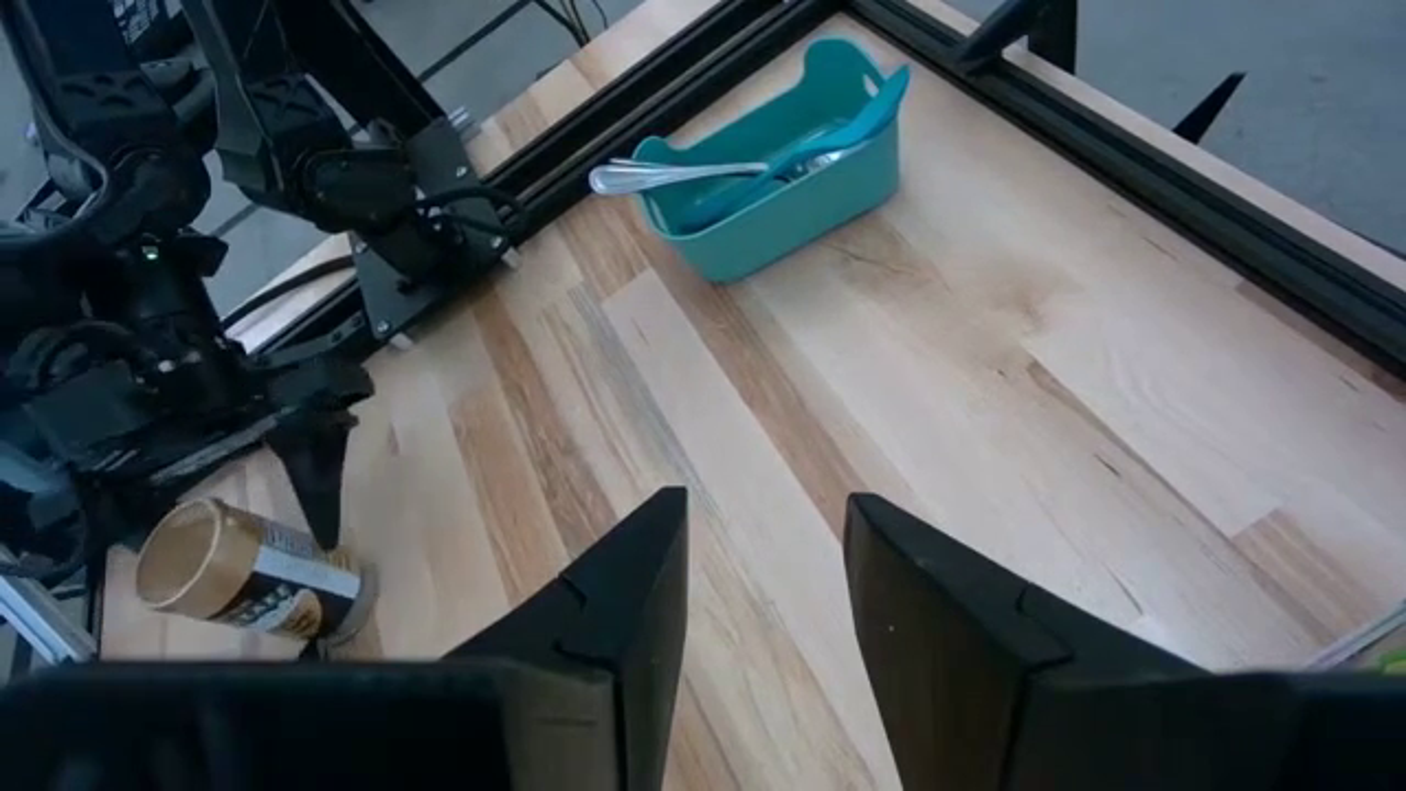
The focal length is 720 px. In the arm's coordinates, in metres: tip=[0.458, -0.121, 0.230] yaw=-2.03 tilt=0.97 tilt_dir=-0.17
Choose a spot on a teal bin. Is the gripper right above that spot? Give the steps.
Teal bin: at (818, 201)
Where the gripper would land: (949, 722)
Gap right in the image ≈ -0.021 m
Gap up in the image ≈ 0.271 m
Image right, in the arm's axes = (cos(yaw), sin(yaw)) = (cos(-2.03), sin(-2.03)) = (-0.443, -0.896)
Image up, in the arm's axes = (-sin(yaw), cos(yaw)) = (0.896, -0.443)
Move = gap right × image right + gap up × image up = -0.021 × (-0.443, -0.896) + 0.271 × (0.896, -0.443) = (0.252, -0.101) m
New position = tip + move = (0.458, -0.121) + (0.252, -0.101) = (0.710, -0.222) m
Length of the move = √(0.252² + (-0.101)²) = 0.271 m
Lined up (within 0.02 m)? 0.271 ≥ 0.02, so no
